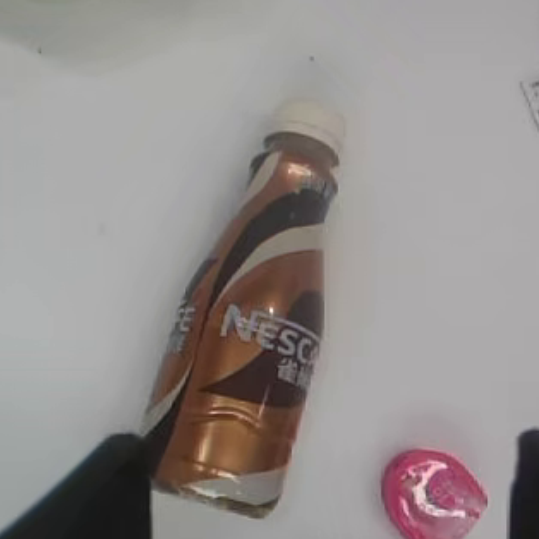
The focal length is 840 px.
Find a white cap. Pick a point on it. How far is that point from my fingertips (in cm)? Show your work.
Where the fingertips would meet: pixel (333, 492), depth ≈ 12.0 cm
White cap: pixel (309, 119), depth ≈ 34.0 cm
Forward = object depth - fingertip depth = 34.0 - 12.0 = 22.0 cm
Right of the fingertips ≈ -0.5 cm
Down from the fingertips ≈ -9.3 cm
Total distance = √(forward² + right² + down²) = √(22.0² + (-0.5)² + (-9.3)²) = 23.9 cm
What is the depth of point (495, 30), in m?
0.408
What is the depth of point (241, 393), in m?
0.297
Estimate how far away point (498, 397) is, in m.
0.375
